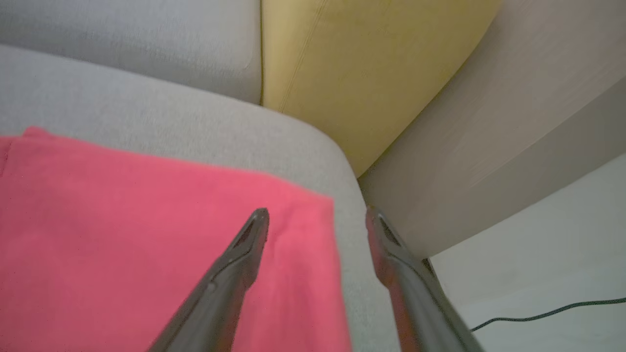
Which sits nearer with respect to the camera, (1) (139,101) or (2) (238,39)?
(1) (139,101)

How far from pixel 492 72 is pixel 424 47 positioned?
0.391 feet

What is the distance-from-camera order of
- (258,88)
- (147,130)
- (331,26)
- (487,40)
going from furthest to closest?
1. (258,88)
2. (487,40)
3. (331,26)
4. (147,130)

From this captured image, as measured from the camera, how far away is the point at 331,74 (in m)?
0.392

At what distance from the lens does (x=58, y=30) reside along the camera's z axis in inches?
12.74

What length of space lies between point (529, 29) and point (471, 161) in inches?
8.20

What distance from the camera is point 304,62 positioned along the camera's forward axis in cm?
38.4

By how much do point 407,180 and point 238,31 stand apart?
1.638ft

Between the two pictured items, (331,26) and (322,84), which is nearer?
(331,26)

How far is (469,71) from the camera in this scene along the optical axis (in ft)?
1.347

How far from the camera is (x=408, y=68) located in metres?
0.396

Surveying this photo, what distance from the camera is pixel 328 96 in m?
0.419

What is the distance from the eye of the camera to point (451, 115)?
435mm

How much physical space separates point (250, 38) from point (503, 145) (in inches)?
21.77

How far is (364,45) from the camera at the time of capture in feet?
1.178

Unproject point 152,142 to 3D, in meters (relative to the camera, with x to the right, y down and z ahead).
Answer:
(-0.162, -0.053, 0.239)

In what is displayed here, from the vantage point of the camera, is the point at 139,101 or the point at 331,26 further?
the point at 331,26

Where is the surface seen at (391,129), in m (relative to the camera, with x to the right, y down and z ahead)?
(0.163, -0.138, 0.502)

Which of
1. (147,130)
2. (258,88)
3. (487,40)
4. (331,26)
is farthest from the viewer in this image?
(258,88)

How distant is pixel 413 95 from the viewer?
0.441 m

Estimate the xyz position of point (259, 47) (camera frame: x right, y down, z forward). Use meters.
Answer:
(-0.124, -0.340, 0.546)

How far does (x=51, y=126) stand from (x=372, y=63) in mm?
402

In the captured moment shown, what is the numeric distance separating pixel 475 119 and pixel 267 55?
0.404 m
